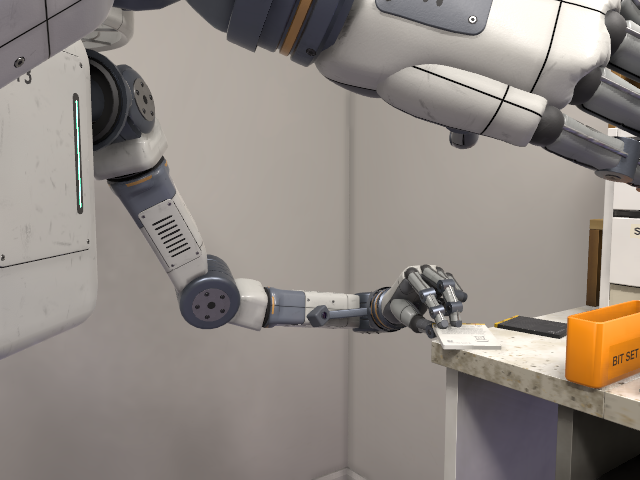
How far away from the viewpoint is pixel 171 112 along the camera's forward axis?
1347mm

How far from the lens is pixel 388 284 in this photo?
1.563 m

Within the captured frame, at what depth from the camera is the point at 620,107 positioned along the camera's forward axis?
0.699 feet

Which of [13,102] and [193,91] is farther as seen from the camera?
[193,91]

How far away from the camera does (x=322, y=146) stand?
5.266 ft

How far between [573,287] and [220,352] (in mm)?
827

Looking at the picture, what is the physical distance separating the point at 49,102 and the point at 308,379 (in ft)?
4.158

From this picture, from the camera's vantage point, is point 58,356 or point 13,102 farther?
point 58,356

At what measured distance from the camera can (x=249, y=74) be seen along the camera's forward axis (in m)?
1.457

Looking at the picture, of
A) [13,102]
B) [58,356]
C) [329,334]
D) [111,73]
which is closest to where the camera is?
[13,102]

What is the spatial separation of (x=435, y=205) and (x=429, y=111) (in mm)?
1217

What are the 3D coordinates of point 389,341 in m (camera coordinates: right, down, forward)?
(0.184, 0.269, 1.573)

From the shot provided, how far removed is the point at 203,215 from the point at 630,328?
105.1 centimetres

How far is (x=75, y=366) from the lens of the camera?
1.266 m

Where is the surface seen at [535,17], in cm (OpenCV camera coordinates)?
(7.6, -7.8, 20.8)

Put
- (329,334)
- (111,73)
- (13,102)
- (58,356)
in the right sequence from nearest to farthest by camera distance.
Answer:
(13,102), (111,73), (58,356), (329,334)

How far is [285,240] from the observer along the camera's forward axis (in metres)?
1.558

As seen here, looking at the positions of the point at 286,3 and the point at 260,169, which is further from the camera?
the point at 260,169

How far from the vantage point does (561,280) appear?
116.1 cm

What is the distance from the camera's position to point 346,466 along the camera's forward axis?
175.0 centimetres

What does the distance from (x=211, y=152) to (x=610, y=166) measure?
1.261 metres

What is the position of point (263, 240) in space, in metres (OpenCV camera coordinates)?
(-0.145, 0.001, 1.518)

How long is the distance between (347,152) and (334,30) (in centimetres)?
145.3
